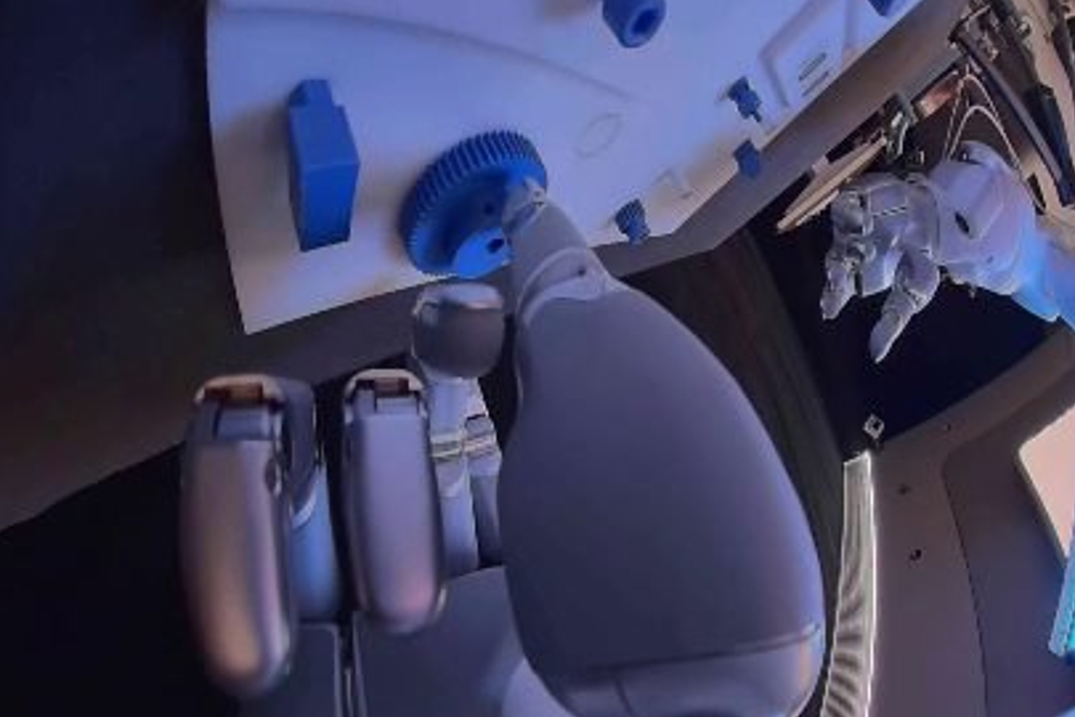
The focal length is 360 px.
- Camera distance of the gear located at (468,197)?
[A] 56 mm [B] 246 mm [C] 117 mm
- C
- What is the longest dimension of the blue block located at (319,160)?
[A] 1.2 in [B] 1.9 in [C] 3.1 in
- A
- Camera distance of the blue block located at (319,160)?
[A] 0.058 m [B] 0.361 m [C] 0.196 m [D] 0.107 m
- A
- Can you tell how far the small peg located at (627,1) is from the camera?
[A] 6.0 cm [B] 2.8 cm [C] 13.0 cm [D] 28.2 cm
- A
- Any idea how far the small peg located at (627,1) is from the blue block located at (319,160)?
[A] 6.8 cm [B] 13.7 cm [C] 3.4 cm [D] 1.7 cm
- A
